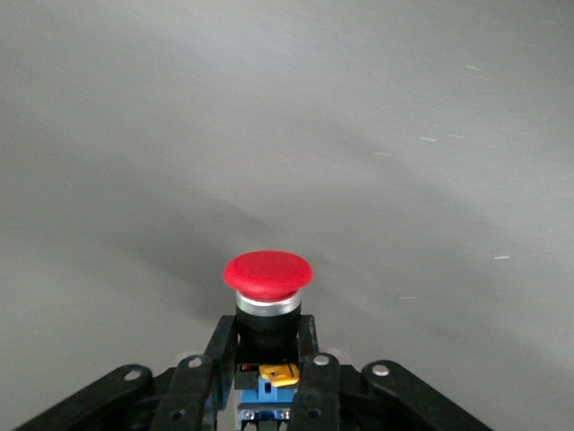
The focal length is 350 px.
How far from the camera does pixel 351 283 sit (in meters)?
0.215

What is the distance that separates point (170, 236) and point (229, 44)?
117 mm

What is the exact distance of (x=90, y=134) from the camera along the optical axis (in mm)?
203

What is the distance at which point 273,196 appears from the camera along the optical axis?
205 millimetres

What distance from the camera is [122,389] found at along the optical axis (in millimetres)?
103

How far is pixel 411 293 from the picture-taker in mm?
214

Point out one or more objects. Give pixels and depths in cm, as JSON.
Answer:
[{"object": "red-capped button", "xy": [268, 274], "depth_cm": 13.7}]

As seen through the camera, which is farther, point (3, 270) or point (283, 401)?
point (3, 270)

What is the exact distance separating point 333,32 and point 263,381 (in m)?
0.167

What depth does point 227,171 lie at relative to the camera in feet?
0.665

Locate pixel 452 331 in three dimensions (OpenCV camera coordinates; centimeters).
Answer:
(10.4, 7.2, 22.1)

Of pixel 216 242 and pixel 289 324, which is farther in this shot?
pixel 216 242

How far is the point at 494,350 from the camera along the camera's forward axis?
223mm

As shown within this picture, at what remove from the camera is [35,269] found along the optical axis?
234mm

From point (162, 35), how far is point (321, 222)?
0.134m

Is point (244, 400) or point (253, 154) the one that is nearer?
point (244, 400)

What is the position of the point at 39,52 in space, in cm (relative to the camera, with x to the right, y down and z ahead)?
(-13.8, -9.2, 19.1)

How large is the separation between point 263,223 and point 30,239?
15.6 cm
